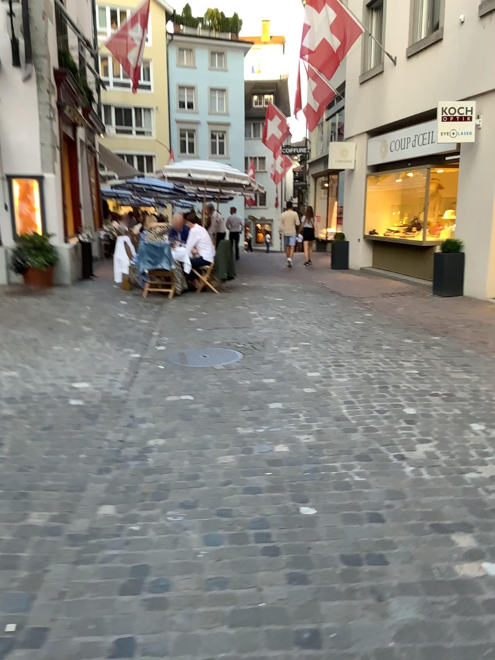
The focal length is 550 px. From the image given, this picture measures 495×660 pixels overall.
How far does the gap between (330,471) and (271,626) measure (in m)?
1.13

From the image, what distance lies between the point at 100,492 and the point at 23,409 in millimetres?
1310

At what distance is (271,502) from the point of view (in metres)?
2.55

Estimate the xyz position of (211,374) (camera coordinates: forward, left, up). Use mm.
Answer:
(4582, 294, -429)

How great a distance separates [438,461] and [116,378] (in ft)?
8.46

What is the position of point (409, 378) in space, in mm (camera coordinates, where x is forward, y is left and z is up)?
(4438, -1330, -458)

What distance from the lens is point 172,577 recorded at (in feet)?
6.71

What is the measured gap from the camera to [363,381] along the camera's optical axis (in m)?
4.34

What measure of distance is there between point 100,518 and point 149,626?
747mm

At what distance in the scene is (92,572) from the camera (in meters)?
2.08

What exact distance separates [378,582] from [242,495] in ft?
2.69

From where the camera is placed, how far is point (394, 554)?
216 cm

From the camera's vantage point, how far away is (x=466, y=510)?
2486mm

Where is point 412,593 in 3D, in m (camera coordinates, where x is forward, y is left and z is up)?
(1.95, -0.59, -0.96)

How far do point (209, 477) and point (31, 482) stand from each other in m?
0.89

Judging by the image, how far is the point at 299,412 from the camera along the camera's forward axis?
370cm

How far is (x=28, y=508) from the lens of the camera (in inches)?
99.2

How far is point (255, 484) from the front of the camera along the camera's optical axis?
2734mm
